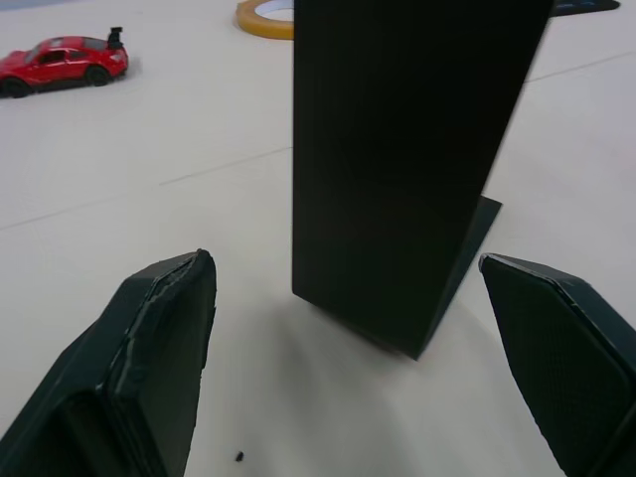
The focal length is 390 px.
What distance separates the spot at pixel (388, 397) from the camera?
13.1 cm
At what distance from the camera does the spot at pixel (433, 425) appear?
12.3 cm
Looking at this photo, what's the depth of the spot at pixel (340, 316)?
14.2 cm
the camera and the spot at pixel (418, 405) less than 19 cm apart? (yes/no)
yes
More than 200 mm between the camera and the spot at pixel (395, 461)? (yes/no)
no
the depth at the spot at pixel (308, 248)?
12.9 cm
